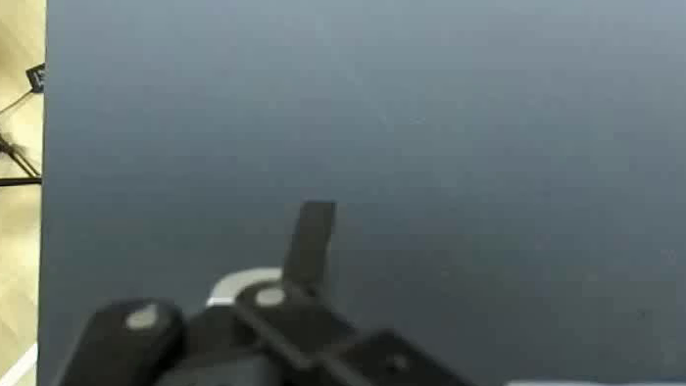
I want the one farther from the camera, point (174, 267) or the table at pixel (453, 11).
point (174, 267)

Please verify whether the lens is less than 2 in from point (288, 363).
no

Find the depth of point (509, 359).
about 61.7 cm

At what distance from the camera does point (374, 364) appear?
about 9.4 cm

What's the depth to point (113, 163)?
about 65.4 cm

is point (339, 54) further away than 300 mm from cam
yes

